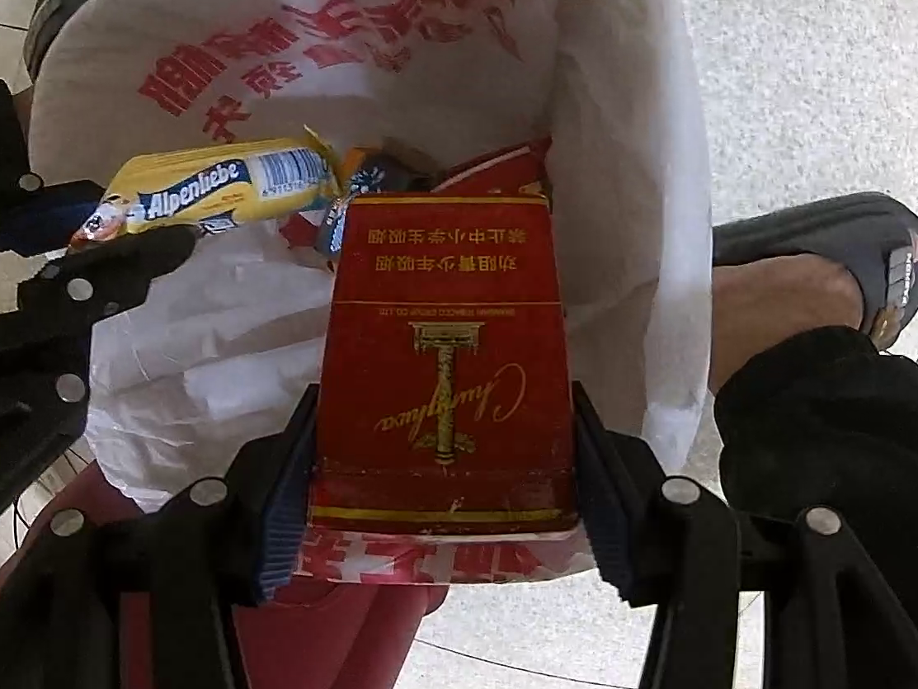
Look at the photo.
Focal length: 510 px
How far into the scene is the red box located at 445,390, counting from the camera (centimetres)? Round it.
It's about 10cm away.
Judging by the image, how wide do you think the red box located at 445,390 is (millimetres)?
Somewhere near 53mm.
